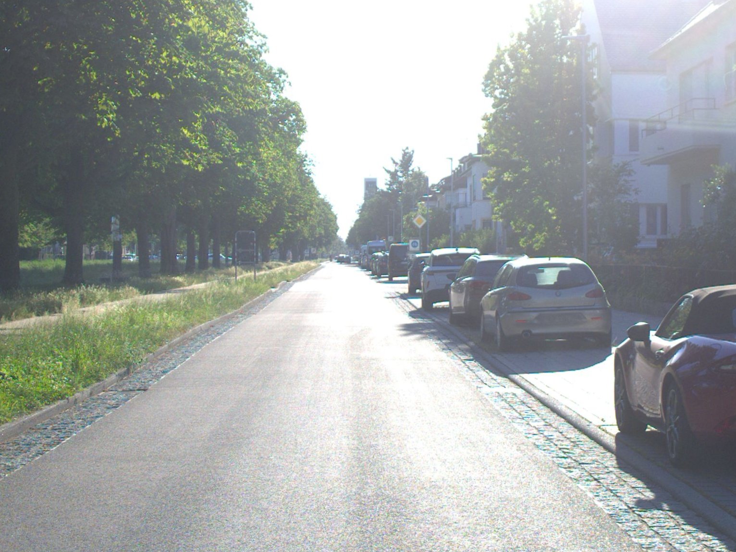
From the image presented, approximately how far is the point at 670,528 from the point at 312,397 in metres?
8.41

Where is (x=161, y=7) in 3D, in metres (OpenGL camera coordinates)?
(-3.69, 4.76, -29.33)

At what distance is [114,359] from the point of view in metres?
20.5

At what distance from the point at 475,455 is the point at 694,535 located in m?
3.71

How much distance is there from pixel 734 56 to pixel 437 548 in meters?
33.6

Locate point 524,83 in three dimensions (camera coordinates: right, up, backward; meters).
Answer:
(5.38, 6.58, -56.75)

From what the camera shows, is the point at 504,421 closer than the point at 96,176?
Yes

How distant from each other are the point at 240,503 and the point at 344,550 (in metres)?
1.61

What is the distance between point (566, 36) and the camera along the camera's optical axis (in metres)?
56.1

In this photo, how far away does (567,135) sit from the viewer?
185ft

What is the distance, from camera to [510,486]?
35.3 ft

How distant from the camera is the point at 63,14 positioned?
93.9 feet

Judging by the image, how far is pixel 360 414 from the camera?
1558 centimetres

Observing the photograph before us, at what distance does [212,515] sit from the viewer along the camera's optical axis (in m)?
9.53

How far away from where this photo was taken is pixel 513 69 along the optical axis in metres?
56.8

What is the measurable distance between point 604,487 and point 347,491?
1.72 meters

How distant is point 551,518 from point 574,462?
2.59m

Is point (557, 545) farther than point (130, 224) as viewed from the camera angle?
No

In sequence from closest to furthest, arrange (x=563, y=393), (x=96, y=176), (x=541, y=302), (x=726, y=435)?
(x=726, y=435)
(x=563, y=393)
(x=541, y=302)
(x=96, y=176)

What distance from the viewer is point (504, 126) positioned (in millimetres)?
59480

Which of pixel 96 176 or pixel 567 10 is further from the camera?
pixel 567 10

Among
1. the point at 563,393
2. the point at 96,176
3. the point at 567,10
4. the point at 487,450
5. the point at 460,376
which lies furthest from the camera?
the point at 567,10

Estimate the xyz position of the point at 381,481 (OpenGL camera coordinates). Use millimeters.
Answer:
(86, -1342, -10850)
